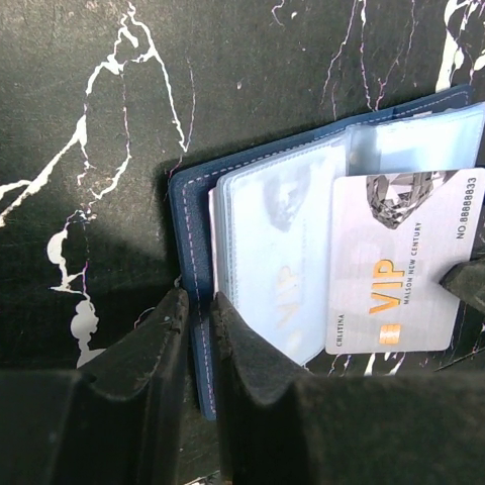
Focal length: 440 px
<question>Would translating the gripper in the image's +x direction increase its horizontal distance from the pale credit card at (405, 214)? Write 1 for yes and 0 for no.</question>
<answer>0</answer>
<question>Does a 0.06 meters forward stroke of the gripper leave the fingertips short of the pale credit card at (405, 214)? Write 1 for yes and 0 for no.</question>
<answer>0</answer>
